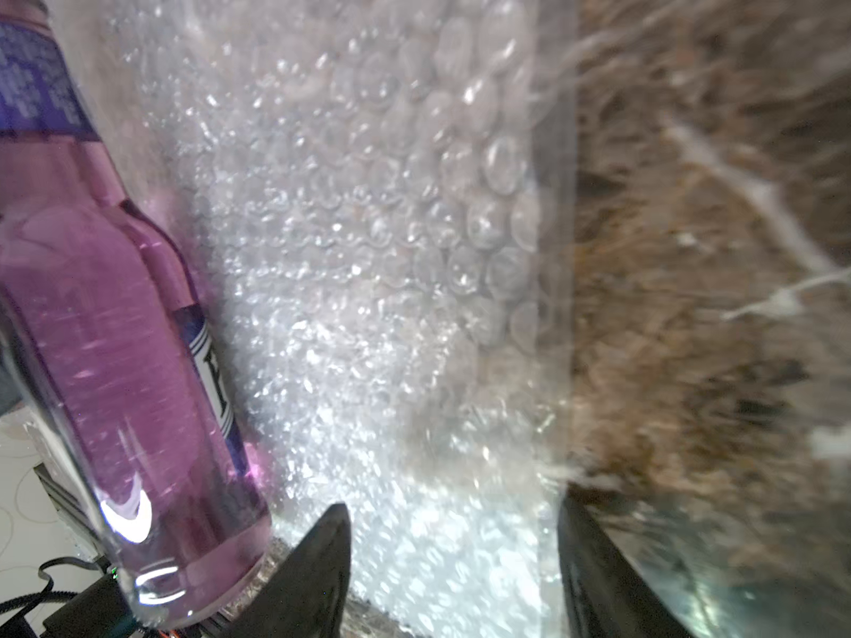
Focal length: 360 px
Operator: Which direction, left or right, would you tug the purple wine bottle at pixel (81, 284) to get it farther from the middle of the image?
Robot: left
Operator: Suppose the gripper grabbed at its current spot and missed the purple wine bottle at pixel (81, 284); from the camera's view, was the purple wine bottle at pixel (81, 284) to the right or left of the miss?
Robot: left
